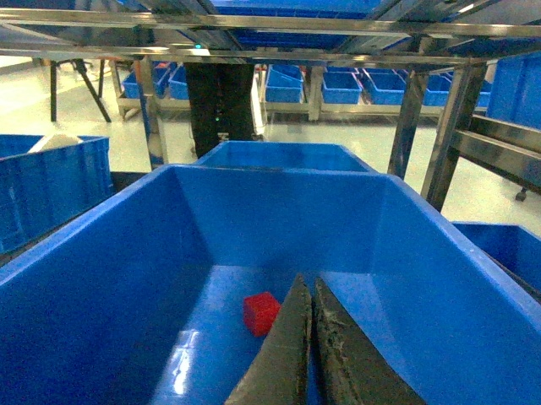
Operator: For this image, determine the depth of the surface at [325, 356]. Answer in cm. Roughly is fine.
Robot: Approx. 8cm
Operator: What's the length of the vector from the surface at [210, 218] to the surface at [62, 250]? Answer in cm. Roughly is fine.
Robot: Approx. 28cm
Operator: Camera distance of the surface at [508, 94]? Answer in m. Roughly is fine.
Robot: Approx. 0.85m
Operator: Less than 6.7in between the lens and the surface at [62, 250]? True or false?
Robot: False
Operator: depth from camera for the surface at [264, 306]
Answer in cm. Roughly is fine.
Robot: Approx. 42cm
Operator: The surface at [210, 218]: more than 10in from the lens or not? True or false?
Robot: True
